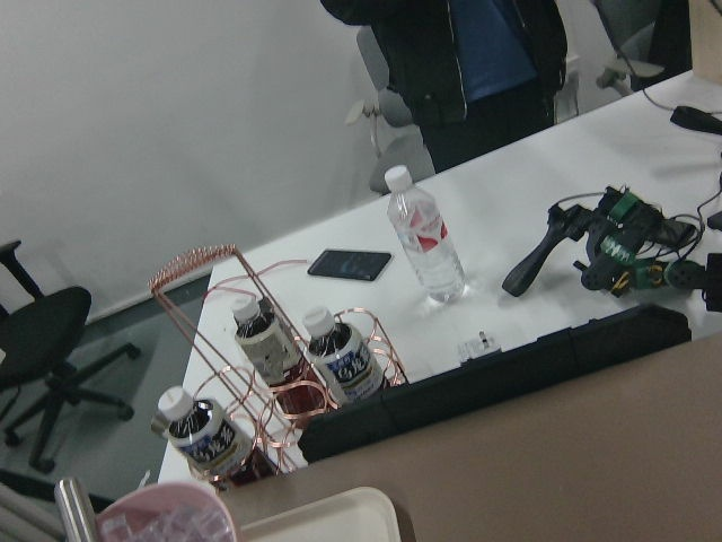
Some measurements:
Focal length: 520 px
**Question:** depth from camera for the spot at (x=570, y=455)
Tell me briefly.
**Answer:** Close to 443 millimeters.

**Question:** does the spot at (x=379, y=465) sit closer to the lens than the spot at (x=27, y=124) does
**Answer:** yes

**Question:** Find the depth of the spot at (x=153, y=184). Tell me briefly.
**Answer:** About 2457 millimeters.

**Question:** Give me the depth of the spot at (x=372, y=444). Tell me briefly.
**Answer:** Close to 533 millimeters.

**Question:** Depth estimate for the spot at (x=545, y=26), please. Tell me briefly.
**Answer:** I'd estimate 1182 millimeters.

